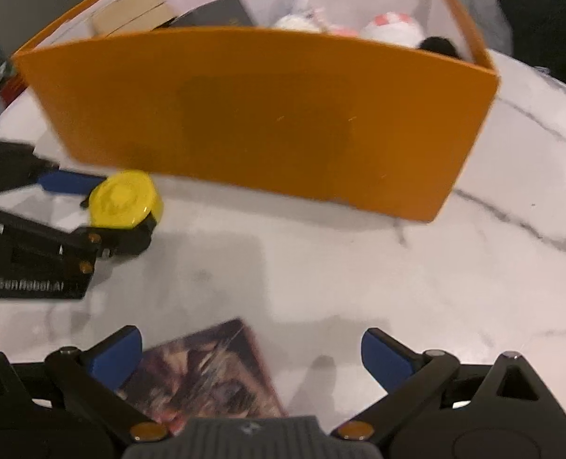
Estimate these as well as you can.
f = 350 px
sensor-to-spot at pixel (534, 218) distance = 8.8 in
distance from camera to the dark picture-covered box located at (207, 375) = 6.7 in
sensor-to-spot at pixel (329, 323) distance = 7.2 in
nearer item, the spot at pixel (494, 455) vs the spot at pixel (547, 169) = The spot at pixel (494, 455)
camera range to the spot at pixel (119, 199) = 7.9 in
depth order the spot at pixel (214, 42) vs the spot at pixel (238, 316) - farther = The spot at pixel (238, 316)
